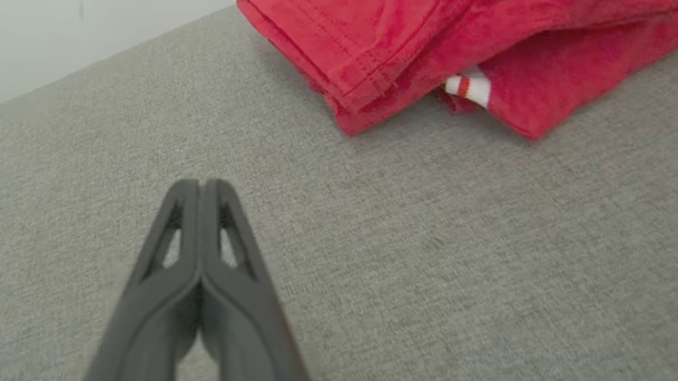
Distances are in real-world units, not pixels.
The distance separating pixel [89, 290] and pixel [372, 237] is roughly 0.114 m.
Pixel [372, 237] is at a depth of 0.204 m.
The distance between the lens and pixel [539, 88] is 0.214 m.
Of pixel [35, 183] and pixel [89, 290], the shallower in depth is pixel [89, 290].
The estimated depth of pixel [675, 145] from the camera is 0.209 m.
